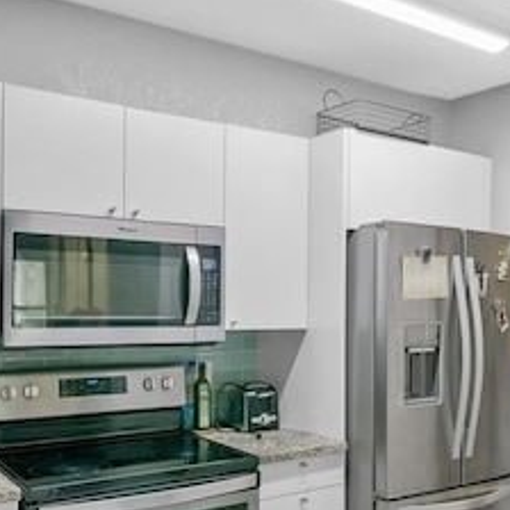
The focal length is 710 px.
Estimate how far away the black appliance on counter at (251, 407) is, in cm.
305.2
